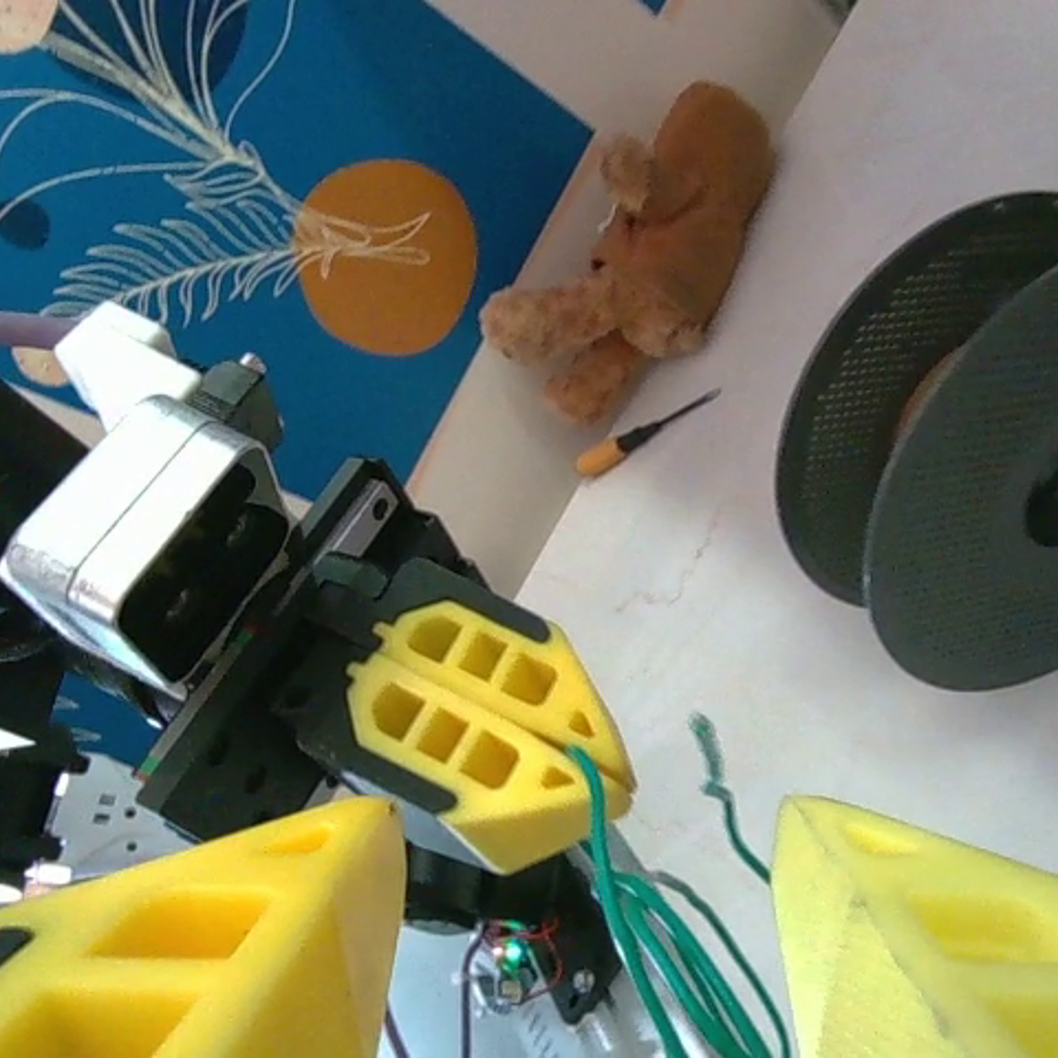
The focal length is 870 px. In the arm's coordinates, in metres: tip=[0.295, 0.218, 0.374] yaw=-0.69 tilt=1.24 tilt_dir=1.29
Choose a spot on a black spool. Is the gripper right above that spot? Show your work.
Black spool: at (1023, 474)
Going straight down, the gripper lands: right of the image
Error right in the image ≈ -0.014 m
Error up in the image ≈ 0.170 m
Image right, in the arm's axes = (cos(yaw), sin(yaw)) = (cos(-0.69), sin(-0.69)) = (0.771, -0.637)
Image up, in the arm's axes = (-sin(yaw), cos(yaw)) = (0.637, 0.771)
Move = error right × image right + error up × image up = -0.014 × (0.771, -0.637) + 0.170 × (0.637, 0.771) = (0.097, 0.140) m
New position = tip + move = (0.295, 0.218) + (0.097, 0.140) = (0.392, 0.358) m
Distance to move = √(0.097² + 0.140²) = 0.170 m
Lined up (within 0.02 m)? 0.170 ≥ 0.02, so no
